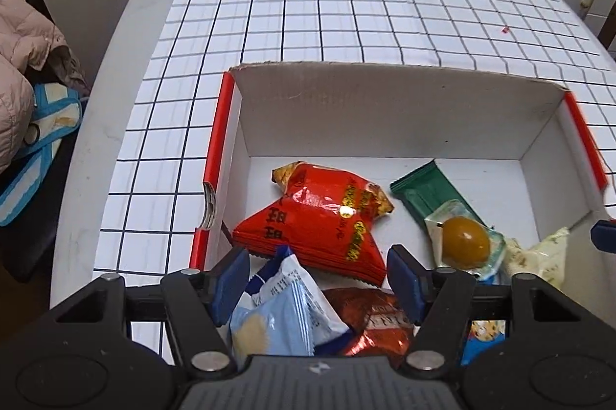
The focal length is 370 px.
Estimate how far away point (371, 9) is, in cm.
47.9
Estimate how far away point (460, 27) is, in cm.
46.6
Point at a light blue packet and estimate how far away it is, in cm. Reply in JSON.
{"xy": [277, 328], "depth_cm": 20.9}
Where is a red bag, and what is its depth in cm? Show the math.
Pixel: (326, 211)
Endpoints: (305, 265), (331, 168)
Size in the image = √((331 − 305)² + (265 − 168)²) = 100 px
Physical size ≈ 6.9 cm
Distance = focal length × physical size ÷ size in the image = 370 × 6.9 ÷ 100 = 25.5 cm
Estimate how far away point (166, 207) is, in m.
0.31
